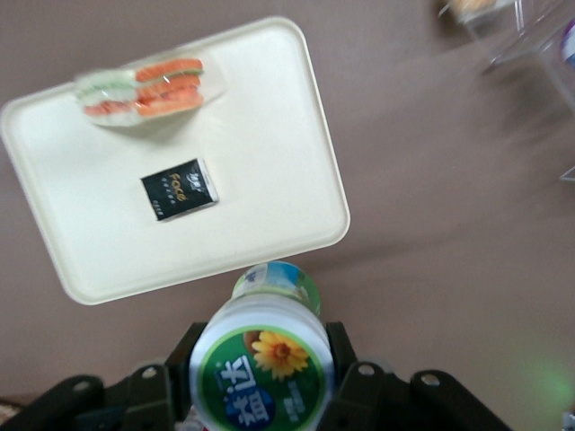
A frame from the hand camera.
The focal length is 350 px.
Question: green gum visible? (Y/N)
Answer: Y.

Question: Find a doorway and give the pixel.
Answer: No doorway in view.

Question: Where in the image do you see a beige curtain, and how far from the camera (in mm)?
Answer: Not visible.

